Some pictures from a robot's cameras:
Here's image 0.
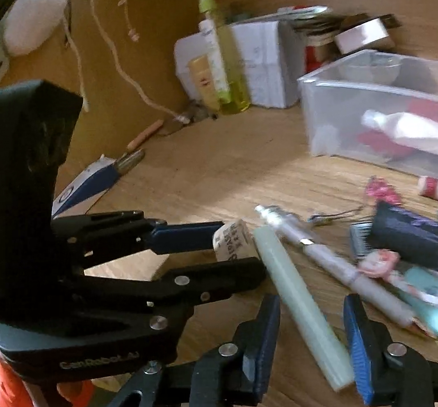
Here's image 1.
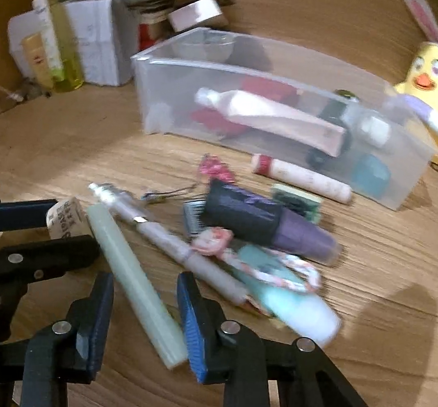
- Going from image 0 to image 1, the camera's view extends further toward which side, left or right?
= right
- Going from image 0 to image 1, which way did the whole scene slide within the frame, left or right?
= left
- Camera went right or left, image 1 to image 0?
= left
